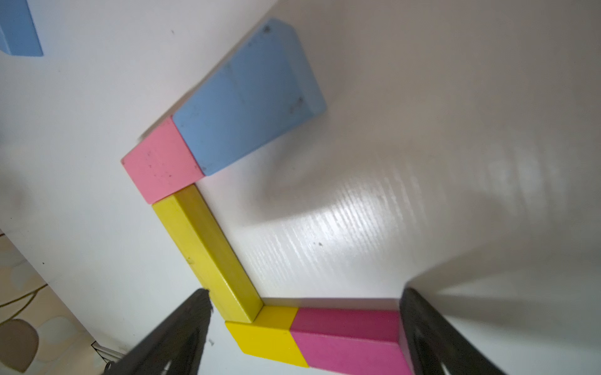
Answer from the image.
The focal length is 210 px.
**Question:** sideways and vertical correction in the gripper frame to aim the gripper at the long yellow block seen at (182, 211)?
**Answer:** Left: 6.8 centimetres and up: 2.3 centimetres

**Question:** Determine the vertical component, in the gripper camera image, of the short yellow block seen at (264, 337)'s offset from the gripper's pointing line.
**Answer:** Down: 5.2 centimetres

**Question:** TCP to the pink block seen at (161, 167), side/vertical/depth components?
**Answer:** Left: 7.2 centimetres, up: 4.8 centimetres and forward: 3.6 centimetres

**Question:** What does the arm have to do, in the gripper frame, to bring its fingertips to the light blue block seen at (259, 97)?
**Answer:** Left: 1.5 centimetres, up: 8.1 centimetres and forward: 1.4 centimetres

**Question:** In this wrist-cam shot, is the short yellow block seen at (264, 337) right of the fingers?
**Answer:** No

